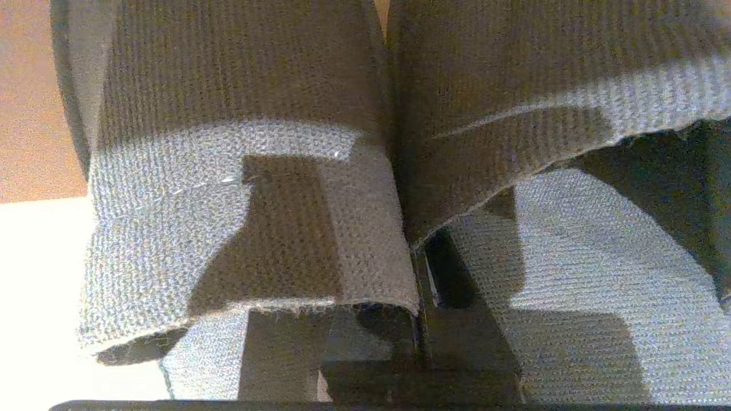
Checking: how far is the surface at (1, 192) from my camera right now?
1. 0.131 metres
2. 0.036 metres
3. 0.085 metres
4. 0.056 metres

1

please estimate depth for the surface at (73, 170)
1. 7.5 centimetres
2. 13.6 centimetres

2

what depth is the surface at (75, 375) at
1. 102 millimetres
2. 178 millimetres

2

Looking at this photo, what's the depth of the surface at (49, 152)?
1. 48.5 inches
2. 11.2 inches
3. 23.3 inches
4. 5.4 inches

4

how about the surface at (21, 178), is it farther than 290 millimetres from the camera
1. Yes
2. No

2

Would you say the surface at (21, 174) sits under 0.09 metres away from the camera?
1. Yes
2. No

2

